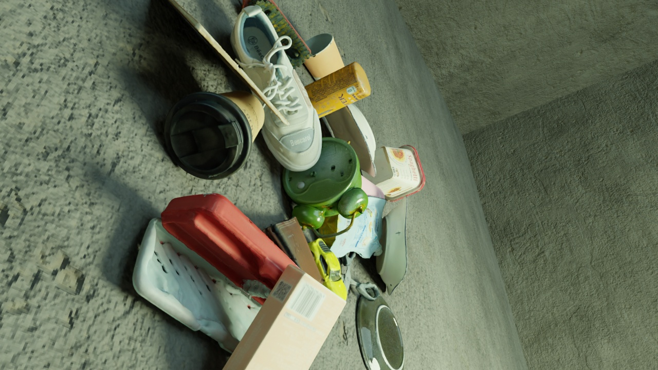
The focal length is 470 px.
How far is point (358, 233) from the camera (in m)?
0.780
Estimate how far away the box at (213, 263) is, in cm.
45.4
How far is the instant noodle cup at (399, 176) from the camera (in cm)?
107.2
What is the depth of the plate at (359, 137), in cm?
88.1
